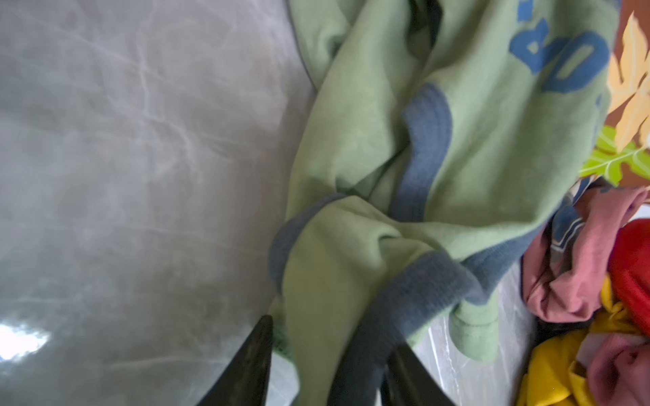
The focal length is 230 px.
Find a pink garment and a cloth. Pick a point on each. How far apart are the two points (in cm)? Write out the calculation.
Pink garment: at (565, 261), depth ≈ 24.1 cm
Cloth: at (448, 138), depth ≈ 9.7 cm
Difference across the image ≈ 22.1 cm
Depth difference = 24.1 − 9.7 = 14.4 cm
Total distance = √(difference across the image² + depth difference²) = √(22.1² + 14.4²) = 26.4 cm
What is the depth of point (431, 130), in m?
0.09
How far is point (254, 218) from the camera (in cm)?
10.7
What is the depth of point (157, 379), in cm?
8.4
